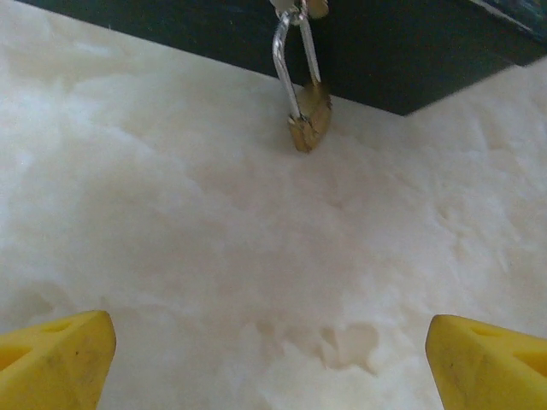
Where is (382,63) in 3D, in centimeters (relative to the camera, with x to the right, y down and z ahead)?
(5.5, -6.9, 15.9)

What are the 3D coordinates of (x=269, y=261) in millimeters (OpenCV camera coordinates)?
(1, 27, 168)

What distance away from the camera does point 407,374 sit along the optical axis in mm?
195

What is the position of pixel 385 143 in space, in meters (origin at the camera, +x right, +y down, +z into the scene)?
(0.074, -0.040, 0.210)

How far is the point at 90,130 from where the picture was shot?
0.464ft

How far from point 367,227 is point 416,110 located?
0.082m

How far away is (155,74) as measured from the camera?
15.6 cm

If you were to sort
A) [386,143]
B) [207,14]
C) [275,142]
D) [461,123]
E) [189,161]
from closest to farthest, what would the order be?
[207,14] < [189,161] < [275,142] < [386,143] < [461,123]

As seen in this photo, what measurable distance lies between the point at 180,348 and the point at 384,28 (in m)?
0.159

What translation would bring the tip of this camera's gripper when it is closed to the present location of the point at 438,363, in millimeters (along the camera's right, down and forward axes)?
(45, 8, -4)

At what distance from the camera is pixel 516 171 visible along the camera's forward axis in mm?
264

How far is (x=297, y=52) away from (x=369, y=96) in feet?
0.197

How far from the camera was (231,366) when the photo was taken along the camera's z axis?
154 mm

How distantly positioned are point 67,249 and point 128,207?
2.8 centimetres

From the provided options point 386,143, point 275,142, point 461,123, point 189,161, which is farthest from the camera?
point 461,123

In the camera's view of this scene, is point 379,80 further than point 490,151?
No

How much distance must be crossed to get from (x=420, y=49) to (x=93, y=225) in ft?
0.521

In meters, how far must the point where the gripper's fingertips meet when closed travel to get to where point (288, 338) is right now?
0.080

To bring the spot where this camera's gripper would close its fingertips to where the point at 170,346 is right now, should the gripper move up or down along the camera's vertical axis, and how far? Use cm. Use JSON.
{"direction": "down", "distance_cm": 2.5}

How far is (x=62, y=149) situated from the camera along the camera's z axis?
136mm

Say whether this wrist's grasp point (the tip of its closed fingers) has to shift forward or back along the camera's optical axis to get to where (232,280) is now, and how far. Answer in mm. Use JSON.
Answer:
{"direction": "forward", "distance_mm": 65}

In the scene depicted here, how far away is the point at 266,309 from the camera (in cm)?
16.4

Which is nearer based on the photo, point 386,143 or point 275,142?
point 275,142

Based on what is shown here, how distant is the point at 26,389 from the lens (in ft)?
0.207

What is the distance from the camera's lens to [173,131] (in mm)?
156

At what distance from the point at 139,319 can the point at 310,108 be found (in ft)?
0.398

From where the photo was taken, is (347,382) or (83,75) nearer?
(83,75)
